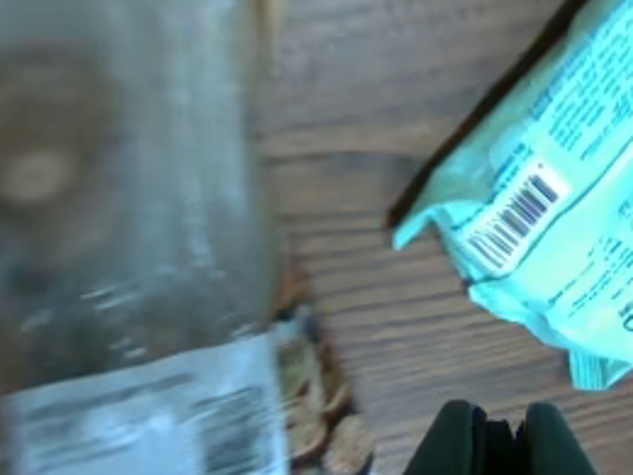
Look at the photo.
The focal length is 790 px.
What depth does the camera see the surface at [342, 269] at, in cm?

20.8 centimeters, roughly.

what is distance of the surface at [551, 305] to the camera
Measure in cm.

That's 19.6 centimeters.

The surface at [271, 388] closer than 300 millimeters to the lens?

Yes

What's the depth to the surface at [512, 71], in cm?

Estimated at 19.9 centimeters.

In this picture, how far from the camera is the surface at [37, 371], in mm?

Depth: 167 millimeters.

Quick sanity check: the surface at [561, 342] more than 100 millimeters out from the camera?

Yes

